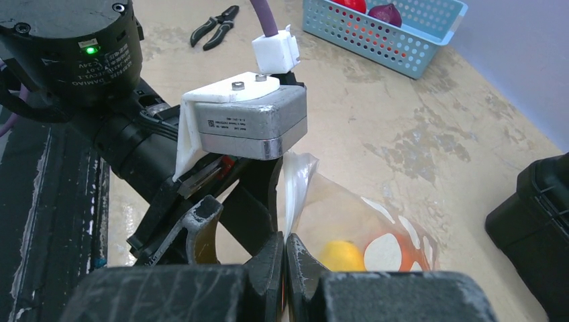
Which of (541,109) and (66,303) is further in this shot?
(541,109)

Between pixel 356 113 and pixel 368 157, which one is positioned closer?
pixel 368 157

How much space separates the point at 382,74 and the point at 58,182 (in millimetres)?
554

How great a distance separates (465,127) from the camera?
0.503m

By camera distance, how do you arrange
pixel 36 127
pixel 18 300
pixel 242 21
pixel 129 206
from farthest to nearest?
pixel 242 21 > pixel 36 127 > pixel 129 206 > pixel 18 300

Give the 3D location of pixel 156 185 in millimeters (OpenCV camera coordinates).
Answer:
(-80, 13, 175)

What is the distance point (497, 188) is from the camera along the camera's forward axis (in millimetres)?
432

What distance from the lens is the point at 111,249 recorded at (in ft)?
1.074

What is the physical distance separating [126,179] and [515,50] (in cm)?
69.2

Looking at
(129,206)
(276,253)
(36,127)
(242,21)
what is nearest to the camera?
(276,253)

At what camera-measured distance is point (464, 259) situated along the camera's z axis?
1.184 ft

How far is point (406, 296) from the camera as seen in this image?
0.105 ft

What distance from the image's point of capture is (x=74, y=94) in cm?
14.5

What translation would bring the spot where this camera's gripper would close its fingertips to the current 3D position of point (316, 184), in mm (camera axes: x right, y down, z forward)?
(39, -9, 254)

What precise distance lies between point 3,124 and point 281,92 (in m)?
0.471

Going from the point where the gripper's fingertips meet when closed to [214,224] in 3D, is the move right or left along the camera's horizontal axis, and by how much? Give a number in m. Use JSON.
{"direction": "left", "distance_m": 0.037}

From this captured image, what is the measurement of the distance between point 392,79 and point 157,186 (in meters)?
0.509

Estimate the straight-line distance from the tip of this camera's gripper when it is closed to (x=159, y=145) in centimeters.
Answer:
9.5

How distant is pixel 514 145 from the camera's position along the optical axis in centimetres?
49.0

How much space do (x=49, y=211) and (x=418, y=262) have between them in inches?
17.43

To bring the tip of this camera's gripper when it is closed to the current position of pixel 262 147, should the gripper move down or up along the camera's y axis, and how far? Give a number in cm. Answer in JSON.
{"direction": "up", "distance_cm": 4.3}

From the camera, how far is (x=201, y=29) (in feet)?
1.918

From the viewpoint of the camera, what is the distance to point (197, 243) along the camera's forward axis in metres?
0.144

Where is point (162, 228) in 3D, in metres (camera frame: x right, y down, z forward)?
(-0.077, 0.039, 0.176)

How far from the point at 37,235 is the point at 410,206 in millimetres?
455

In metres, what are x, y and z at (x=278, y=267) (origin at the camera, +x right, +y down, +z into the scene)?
(-0.004, 0.033, 0.093)

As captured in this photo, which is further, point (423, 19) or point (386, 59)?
point (423, 19)
